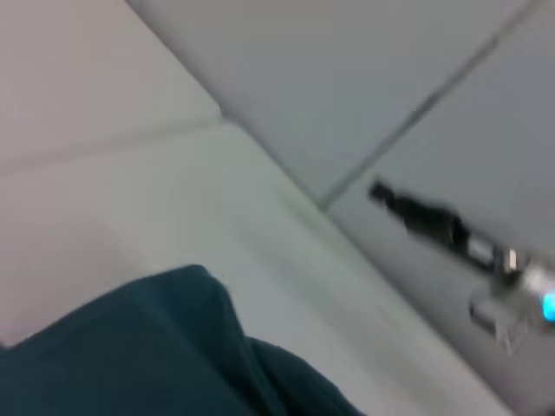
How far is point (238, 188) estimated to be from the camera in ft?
2.051

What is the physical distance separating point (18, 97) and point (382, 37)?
0.394 meters

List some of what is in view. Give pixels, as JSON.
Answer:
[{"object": "shirt", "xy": [147, 347]}]

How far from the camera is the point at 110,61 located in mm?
641

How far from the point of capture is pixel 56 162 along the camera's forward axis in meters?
0.480

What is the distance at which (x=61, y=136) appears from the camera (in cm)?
50.7

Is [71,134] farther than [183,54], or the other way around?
[183,54]

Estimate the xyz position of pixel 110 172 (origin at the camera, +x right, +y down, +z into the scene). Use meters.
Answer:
(-0.156, -0.037, 0.514)

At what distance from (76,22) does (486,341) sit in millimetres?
639

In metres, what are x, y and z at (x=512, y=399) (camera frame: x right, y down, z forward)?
(0.303, 0.237, 0.671)

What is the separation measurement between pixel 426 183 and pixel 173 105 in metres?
0.325

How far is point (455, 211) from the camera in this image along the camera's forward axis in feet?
2.074

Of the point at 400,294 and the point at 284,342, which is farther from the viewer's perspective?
the point at 400,294

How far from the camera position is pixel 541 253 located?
0.602 meters

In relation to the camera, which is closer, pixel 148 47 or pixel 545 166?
pixel 545 166

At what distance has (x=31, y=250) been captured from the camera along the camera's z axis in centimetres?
40.6

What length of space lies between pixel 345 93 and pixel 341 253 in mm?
200

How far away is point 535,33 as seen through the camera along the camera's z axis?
544 mm
